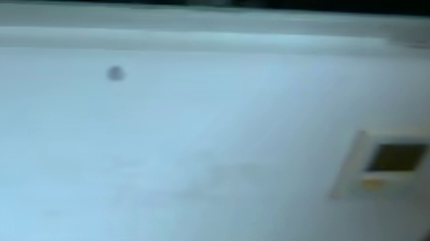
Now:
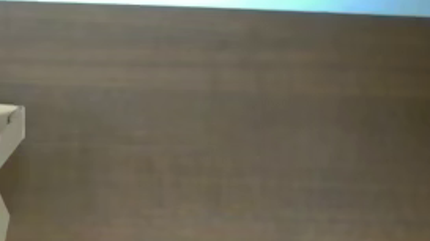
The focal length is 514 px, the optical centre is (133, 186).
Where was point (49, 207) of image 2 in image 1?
out of view
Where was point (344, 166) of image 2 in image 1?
out of view
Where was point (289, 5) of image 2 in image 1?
out of view
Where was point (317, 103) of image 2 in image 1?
out of view
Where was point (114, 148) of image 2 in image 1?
out of view
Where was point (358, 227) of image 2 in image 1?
out of view
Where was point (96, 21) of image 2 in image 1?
out of view
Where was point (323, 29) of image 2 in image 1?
out of view
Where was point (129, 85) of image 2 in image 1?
out of view
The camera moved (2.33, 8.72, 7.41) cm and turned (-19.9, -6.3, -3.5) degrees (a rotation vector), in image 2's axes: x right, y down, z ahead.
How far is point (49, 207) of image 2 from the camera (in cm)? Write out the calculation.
Match in image 1: out of view, so can't triangulate
Estimated depth ≈ 59.3 cm
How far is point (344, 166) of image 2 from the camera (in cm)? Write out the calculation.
Match in image 1: out of view, so can't triangulate
Estimated depth ≈ 63.4 cm
